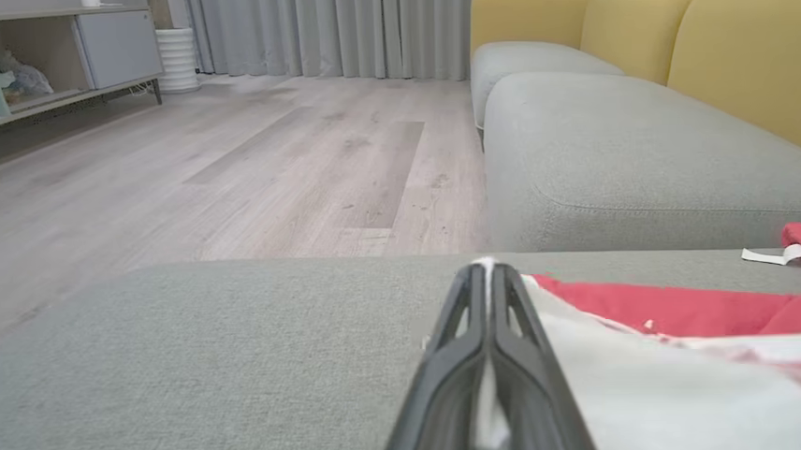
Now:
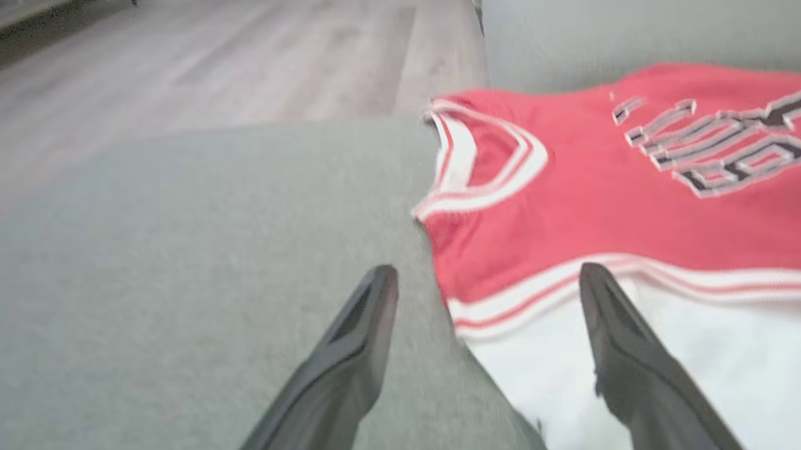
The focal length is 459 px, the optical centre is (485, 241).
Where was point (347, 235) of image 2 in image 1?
[344, 408]
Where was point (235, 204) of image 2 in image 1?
[236, 361]
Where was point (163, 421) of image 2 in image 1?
out of view
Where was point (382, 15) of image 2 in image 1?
[391, 129]
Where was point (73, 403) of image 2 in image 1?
out of view
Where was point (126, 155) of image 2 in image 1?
[135, 290]
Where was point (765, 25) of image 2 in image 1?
[744, 177]
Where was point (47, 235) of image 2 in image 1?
[46, 380]
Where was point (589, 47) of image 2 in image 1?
[583, 191]
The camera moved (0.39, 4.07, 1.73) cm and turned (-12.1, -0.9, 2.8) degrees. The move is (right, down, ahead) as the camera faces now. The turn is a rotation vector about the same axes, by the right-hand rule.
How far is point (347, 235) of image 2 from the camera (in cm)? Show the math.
Match in image 1: (344, 408)
Lens distortion: small
Corrected for the turn = (344, 408) rotated by (12.1, 0.9, -2.8) degrees = (365, 310)
Shift in y = 310 − 235 = 75 px
Pixels from centre = 310 − 241 = 69 px
Depth = (focal length × move down − pixels from centre × move ahead) / shift = (459 × 4.07 − 69 × 1.73) / 75 = (1868.13 − 119.37) / 75 = 1748.76 / 75 = 23.3 cm
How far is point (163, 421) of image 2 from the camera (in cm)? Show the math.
Match in image 1: out of view, so can't triangulate
Depth by eye ≈ 15.3 cm
